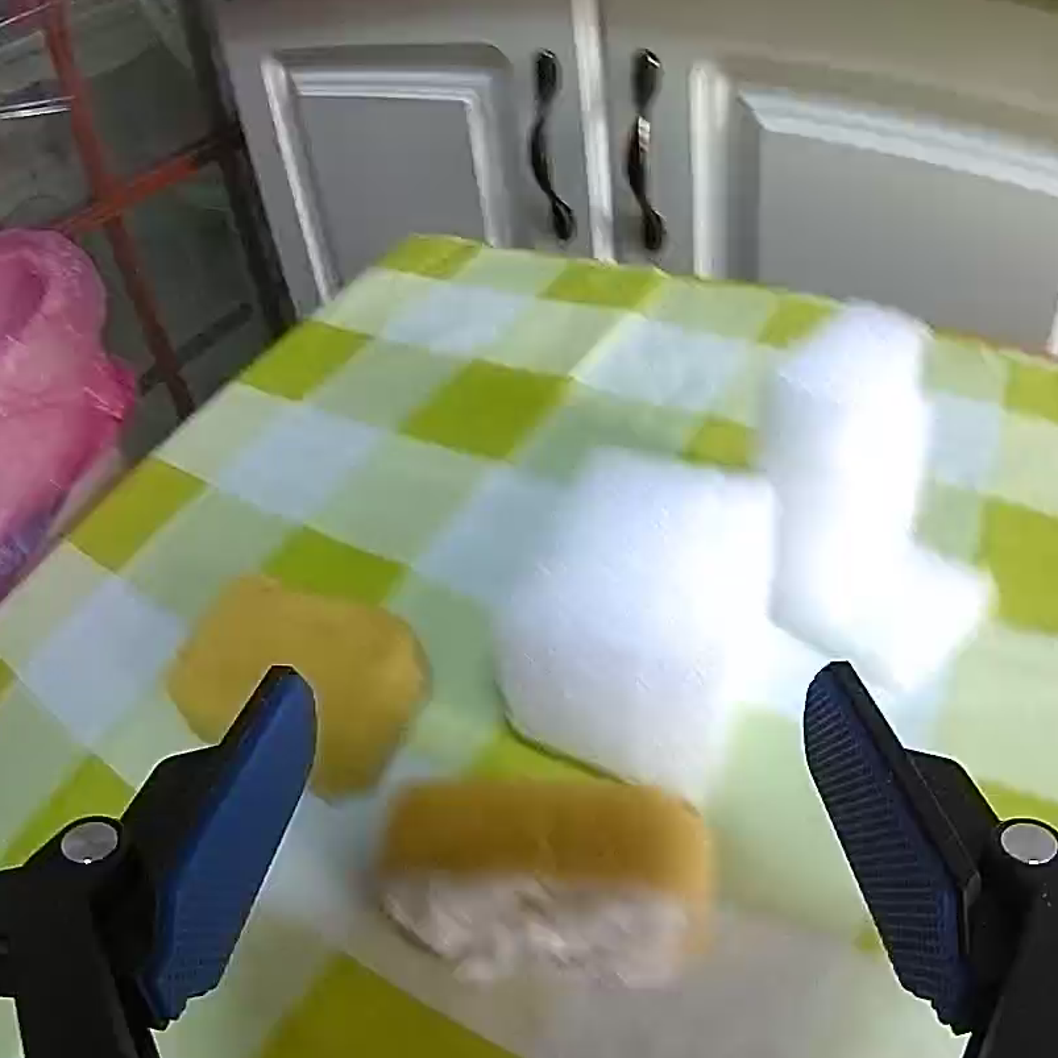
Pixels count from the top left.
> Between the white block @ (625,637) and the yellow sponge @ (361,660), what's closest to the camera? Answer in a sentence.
Looking at the white block @ (625,637) and the yellow sponge @ (361,660), what sits nearer the lens is the white block.
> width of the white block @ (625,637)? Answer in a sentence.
From the image, the width of the white block @ (625,637) is estimated at 5.3 cm.
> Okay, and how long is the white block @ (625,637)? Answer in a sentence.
Based on the photo, the length of the white block @ (625,637) is estimated at 7.8 cm.
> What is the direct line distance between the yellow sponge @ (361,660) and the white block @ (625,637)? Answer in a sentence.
Between the yellow sponge @ (361,660) and the white block @ (625,637), the distance is 7.7 cm.
